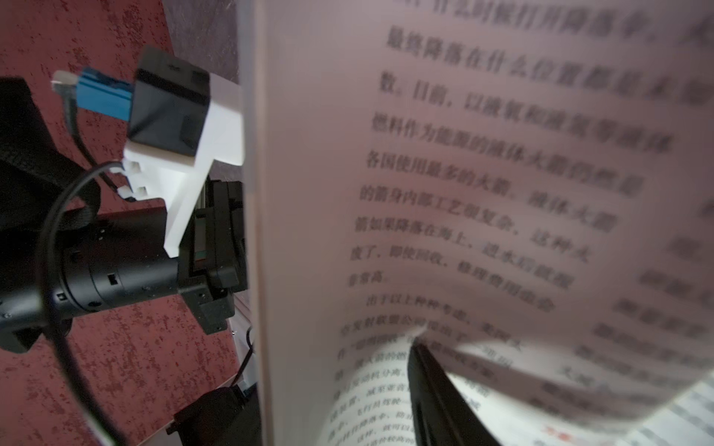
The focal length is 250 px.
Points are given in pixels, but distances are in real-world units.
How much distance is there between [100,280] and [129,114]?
10.2 cm

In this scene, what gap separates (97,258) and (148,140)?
0.09 m

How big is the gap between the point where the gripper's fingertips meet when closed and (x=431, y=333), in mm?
31

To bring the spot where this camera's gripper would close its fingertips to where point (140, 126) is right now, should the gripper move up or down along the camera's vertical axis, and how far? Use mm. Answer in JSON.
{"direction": "up", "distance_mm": 88}

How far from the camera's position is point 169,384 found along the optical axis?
22.13 inches

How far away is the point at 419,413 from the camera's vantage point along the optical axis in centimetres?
8.2

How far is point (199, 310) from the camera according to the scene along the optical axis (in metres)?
0.15

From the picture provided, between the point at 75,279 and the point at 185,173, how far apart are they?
0.10 m

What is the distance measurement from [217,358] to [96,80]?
69.4cm

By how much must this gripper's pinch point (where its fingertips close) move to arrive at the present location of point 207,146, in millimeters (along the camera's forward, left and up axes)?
(24, 69, 83)

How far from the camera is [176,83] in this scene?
10.4 cm

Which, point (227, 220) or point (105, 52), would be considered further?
point (105, 52)

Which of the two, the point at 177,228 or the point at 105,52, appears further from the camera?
the point at 105,52

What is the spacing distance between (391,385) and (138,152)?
14.4 cm

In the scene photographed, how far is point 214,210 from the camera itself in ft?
0.55

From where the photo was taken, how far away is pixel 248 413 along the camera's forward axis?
64 millimetres

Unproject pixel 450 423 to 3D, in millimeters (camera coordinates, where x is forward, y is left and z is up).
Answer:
(61, -24, -46)

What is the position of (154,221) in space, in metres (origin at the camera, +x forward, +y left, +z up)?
(0.163, 0.128, -0.001)

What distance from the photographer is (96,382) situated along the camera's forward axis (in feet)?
1.54

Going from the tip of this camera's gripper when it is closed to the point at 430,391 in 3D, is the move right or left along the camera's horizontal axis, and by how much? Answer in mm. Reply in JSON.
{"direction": "right", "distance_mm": 22}

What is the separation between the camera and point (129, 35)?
1.318ft

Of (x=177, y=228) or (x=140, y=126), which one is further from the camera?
(x=177, y=228)

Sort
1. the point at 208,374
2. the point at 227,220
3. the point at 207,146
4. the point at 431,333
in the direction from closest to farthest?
the point at 431,333, the point at 207,146, the point at 227,220, the point at 208,374

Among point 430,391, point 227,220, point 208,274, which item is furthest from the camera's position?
point 227,220

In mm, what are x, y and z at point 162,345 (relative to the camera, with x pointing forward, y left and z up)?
(537, 408, -252)

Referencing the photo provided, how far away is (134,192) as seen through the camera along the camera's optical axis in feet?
0.43

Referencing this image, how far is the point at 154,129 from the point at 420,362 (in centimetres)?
13.7
